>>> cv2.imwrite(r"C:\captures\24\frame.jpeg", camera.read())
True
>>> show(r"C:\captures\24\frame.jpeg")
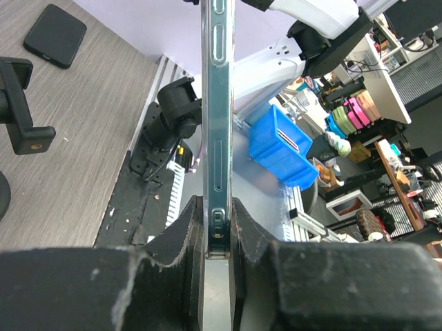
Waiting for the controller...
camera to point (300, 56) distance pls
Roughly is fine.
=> 45 centimeters
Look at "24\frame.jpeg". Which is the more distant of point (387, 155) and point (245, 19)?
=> point (387, 155)
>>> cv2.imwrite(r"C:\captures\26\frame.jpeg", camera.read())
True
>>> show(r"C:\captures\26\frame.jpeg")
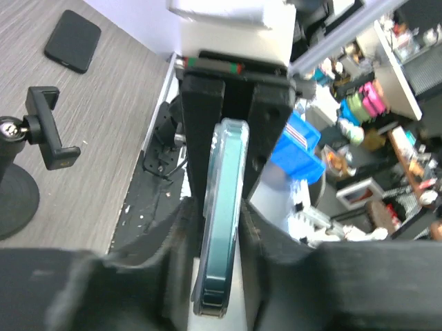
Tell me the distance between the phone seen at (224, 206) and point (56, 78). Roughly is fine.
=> 52 centimeters
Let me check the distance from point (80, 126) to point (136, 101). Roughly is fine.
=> 15 centimeters
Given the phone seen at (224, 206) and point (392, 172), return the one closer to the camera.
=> the phone seen at (224, 206)
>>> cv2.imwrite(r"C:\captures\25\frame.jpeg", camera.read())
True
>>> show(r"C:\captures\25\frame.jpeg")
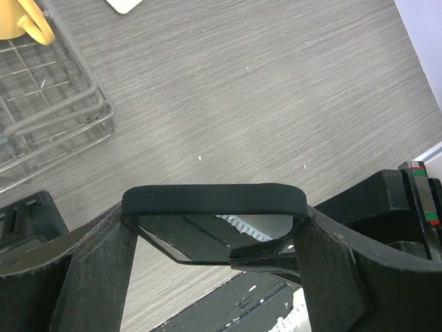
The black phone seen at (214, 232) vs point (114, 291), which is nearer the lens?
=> point (114, 291)
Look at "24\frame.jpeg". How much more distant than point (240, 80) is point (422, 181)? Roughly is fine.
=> 238 centimeters
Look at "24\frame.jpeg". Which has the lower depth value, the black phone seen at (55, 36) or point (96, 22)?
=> the black phone seen at (55, 36)
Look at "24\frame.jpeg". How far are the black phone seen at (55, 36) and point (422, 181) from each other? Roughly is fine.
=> 340 centimeters
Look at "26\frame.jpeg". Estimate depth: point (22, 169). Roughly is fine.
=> 37 centimeters
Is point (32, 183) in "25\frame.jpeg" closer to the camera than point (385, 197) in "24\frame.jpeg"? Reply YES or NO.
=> YES
